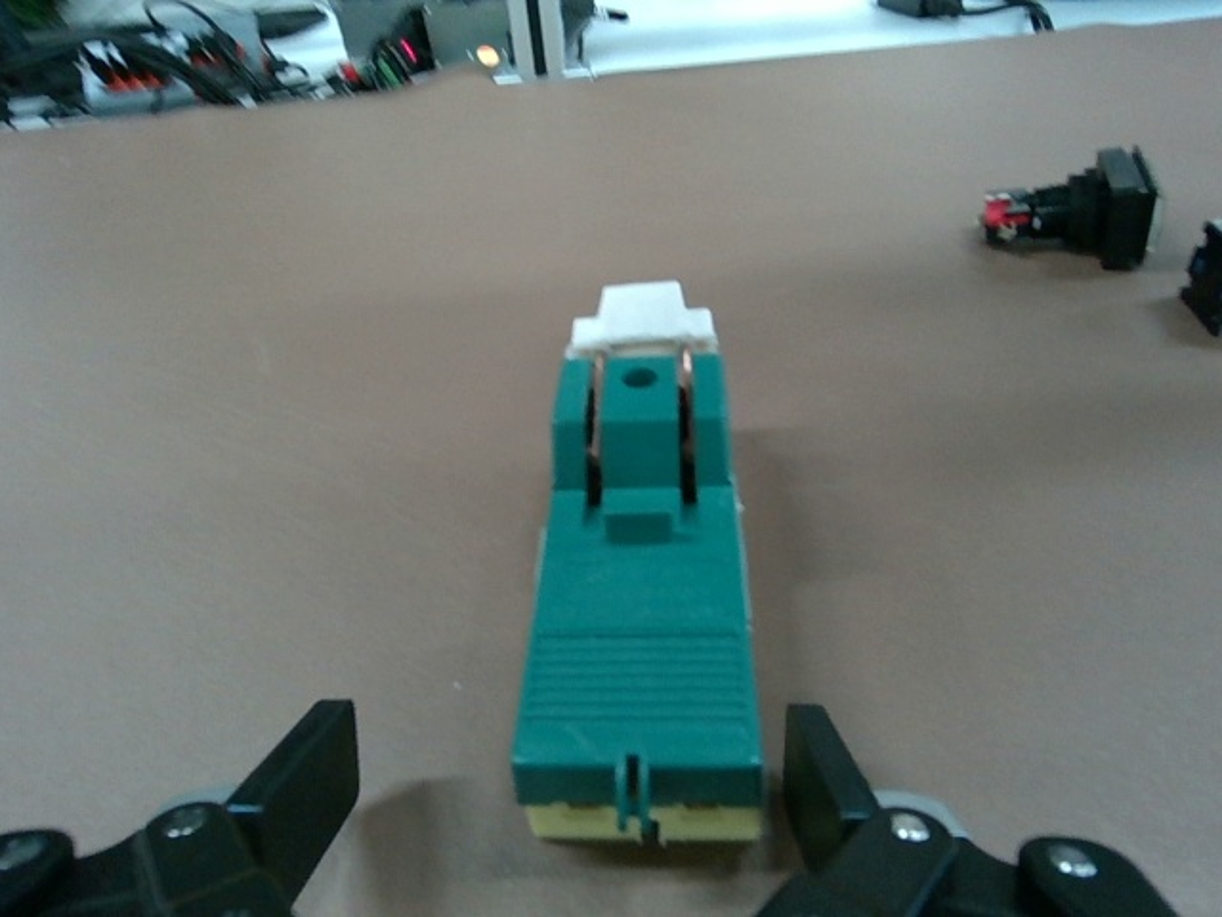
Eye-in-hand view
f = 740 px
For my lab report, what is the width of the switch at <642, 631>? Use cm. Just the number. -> 4.4
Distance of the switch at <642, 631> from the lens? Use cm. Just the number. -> 14.5
